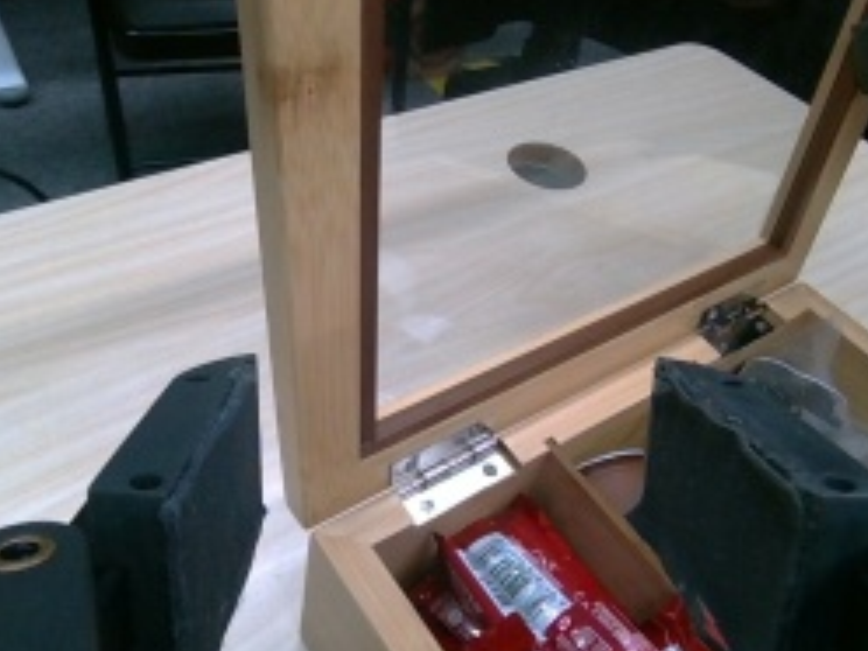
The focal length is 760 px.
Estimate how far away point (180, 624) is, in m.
0.074
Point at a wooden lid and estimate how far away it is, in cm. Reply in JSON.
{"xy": [523, 225], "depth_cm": 21.4}
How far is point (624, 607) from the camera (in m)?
0.222
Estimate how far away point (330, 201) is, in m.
0.149
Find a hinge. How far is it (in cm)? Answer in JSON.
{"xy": [460, 463], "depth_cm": 22.6}
